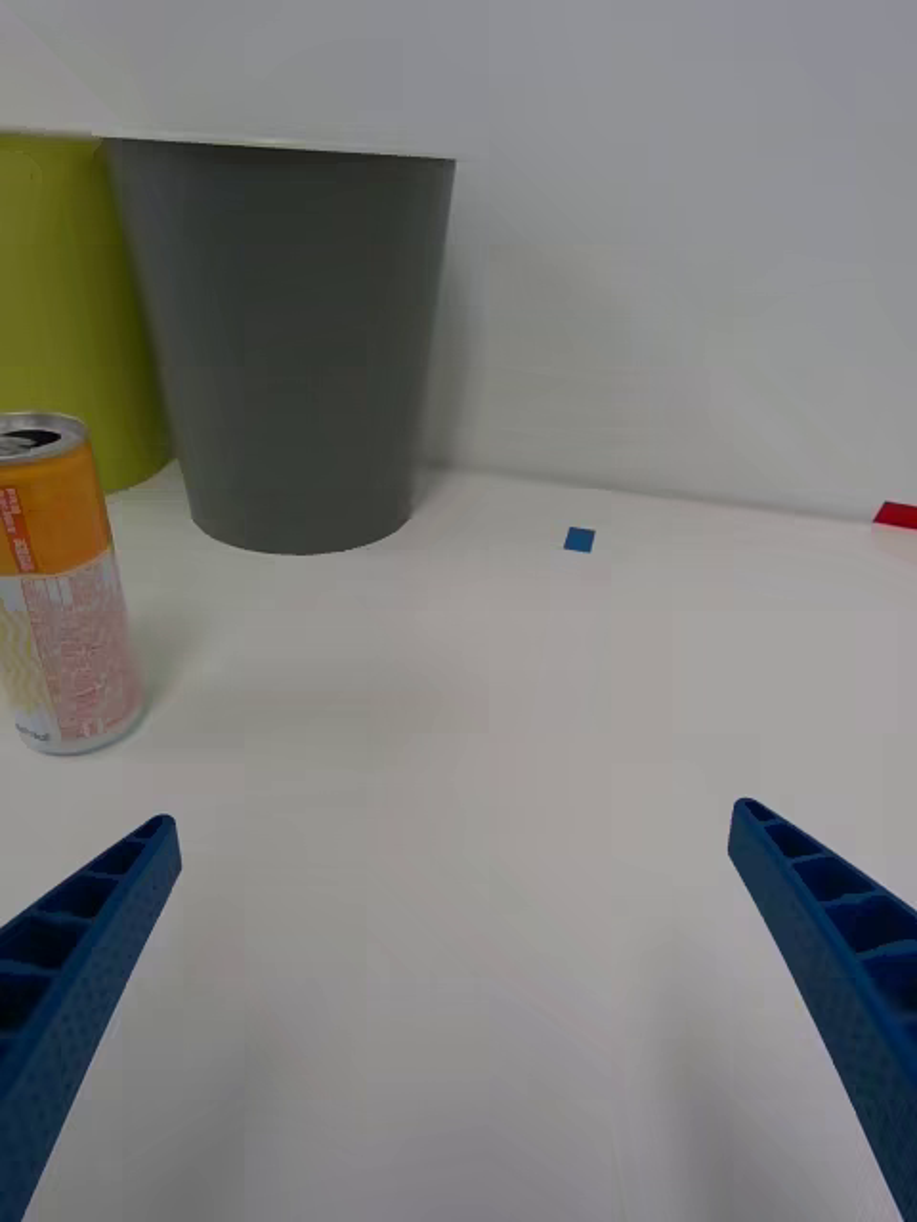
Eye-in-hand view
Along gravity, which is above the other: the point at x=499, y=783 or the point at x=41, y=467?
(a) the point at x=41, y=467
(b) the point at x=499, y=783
a
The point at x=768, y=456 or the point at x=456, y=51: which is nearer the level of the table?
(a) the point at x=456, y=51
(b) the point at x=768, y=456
b
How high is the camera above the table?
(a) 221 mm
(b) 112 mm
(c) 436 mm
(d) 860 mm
a
